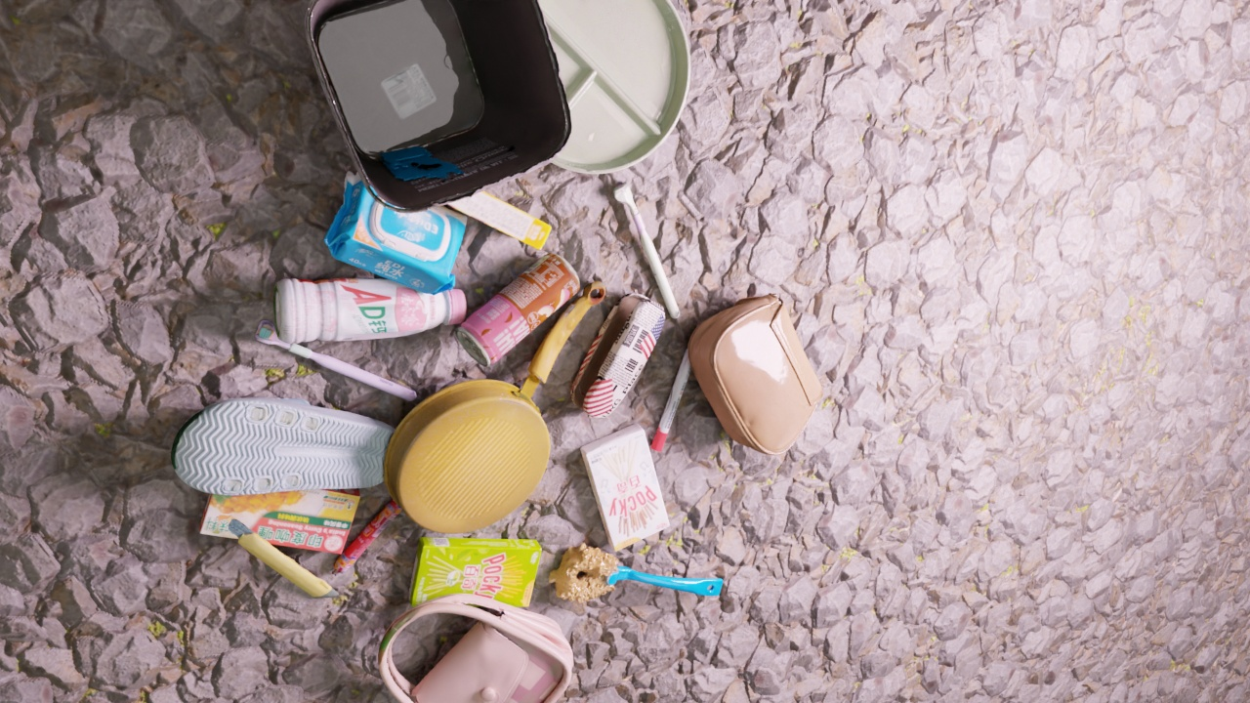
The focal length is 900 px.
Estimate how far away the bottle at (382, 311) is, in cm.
96.8
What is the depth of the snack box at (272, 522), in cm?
101.1
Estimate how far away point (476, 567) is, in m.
1.119
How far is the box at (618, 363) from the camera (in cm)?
109.9
